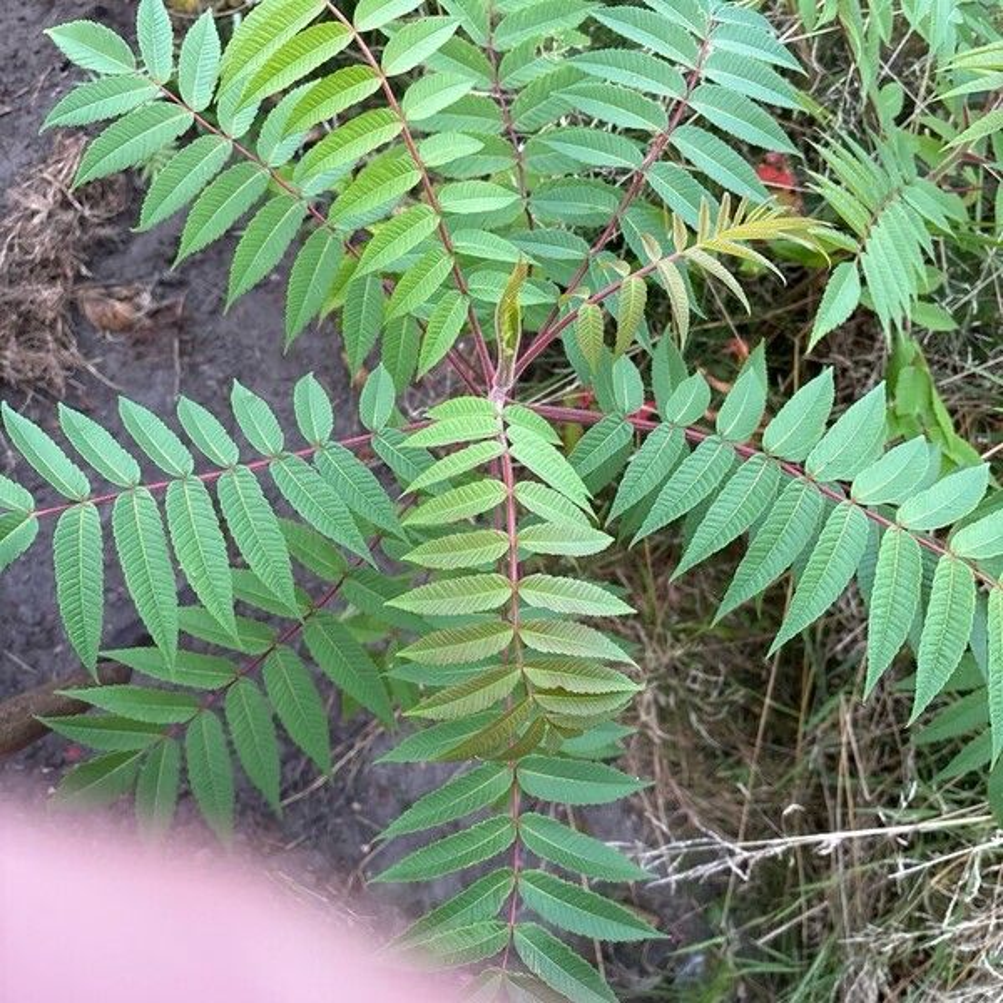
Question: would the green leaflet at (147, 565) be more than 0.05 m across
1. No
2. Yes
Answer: 1.

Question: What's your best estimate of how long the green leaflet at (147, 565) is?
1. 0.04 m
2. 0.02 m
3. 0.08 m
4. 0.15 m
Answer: 3.

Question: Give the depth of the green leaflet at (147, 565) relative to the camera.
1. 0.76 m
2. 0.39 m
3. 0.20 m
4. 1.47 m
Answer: 1.

